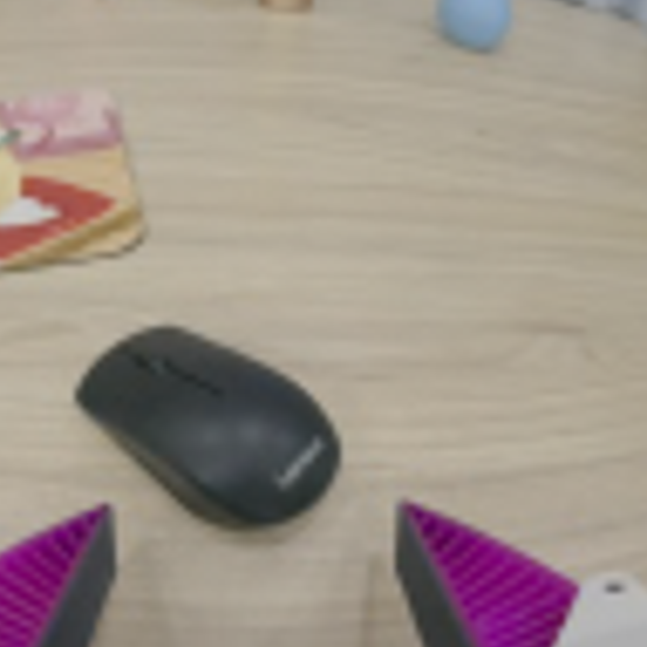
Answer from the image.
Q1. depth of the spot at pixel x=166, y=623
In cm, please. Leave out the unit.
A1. 18.1

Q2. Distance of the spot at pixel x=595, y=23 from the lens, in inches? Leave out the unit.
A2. 36.0

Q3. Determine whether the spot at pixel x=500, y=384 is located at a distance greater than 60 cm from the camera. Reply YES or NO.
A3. NO

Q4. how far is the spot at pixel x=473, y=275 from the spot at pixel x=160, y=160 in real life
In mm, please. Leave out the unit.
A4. 212

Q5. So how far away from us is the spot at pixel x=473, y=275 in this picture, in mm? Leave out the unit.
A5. 337

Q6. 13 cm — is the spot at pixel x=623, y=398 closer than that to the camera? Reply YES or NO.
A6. NO

